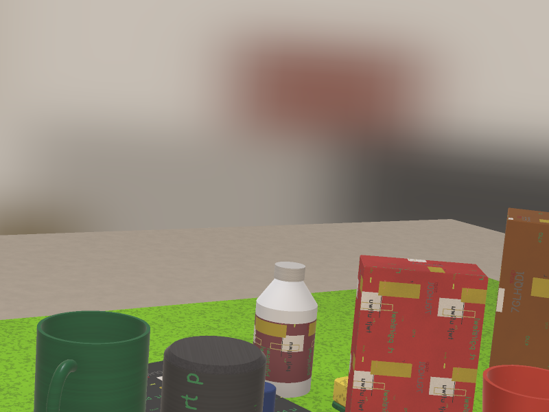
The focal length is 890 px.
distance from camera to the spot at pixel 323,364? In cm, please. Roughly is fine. 96
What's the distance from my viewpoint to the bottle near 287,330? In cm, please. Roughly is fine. 85
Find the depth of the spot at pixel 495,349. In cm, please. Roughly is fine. 74
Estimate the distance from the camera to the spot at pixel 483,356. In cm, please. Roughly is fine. 103
